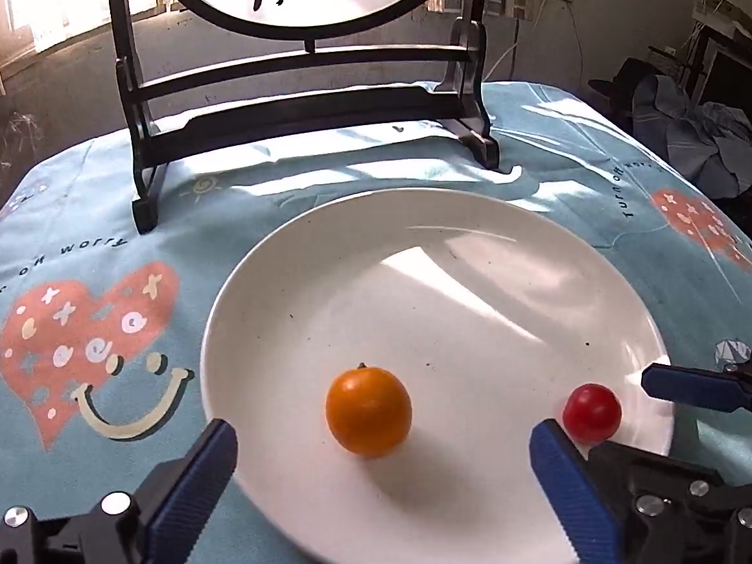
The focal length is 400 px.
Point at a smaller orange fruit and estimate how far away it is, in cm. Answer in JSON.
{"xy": [369, 402], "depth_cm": 15.7}
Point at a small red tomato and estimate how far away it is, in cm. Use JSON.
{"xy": [592, 414], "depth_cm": 17.2}
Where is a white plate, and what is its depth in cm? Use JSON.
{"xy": [487, 308], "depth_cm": 24.5}
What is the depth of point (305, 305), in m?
0.238
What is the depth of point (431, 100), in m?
0.388
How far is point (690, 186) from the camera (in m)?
0.405
